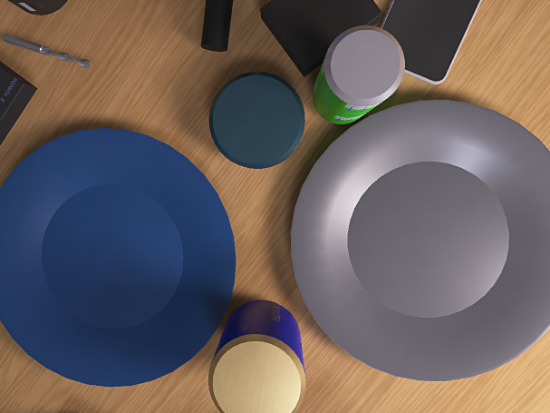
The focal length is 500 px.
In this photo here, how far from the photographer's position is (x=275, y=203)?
473 mm

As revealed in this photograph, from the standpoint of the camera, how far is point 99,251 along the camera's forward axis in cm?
47.4

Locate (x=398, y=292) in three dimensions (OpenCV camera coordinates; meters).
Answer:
(0.114, 0.080, 0.473)

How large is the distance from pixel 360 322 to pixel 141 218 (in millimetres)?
228

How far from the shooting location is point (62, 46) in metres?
0.465

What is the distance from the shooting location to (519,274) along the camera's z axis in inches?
18.35

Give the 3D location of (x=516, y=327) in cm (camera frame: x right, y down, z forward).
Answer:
(21.5, 10.8, 46.2)

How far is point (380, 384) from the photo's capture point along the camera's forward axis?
0.483 metres

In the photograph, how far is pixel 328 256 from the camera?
1.526 ft

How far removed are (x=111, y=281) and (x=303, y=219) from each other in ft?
0.646

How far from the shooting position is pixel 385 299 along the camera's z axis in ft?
1.553

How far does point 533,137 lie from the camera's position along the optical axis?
0.445 meters

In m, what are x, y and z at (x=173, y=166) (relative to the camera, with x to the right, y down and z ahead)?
(-0.095, -0.037, 0.456)

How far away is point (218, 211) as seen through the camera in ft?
1.495

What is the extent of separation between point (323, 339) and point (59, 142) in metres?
0.313

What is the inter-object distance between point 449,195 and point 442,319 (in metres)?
0.114
